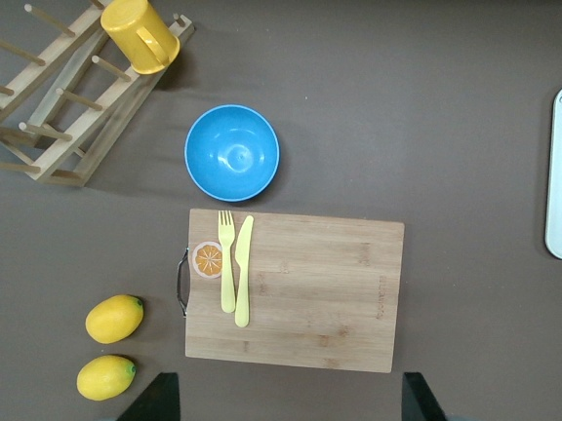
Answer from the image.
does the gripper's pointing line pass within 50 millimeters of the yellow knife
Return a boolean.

False

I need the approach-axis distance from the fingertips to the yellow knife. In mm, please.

414 millimeters.

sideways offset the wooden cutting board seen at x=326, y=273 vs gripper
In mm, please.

Right 26 millimeters.

